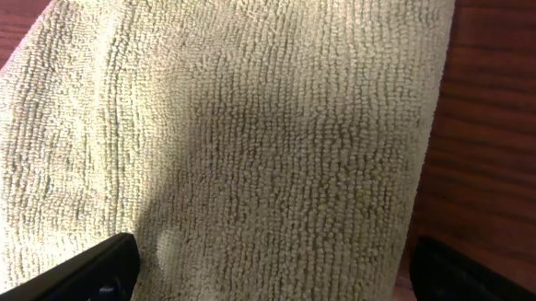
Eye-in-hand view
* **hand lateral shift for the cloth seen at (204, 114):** 2.0 centimetres to the left
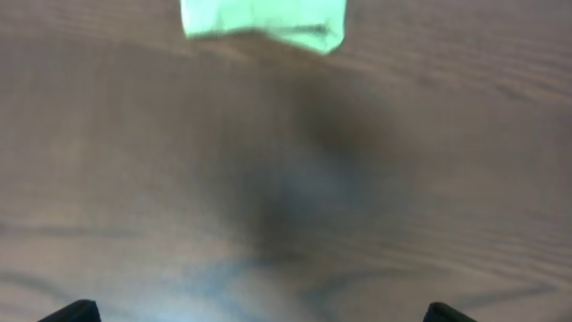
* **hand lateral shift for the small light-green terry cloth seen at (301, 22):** 4.5 centimetres to the right
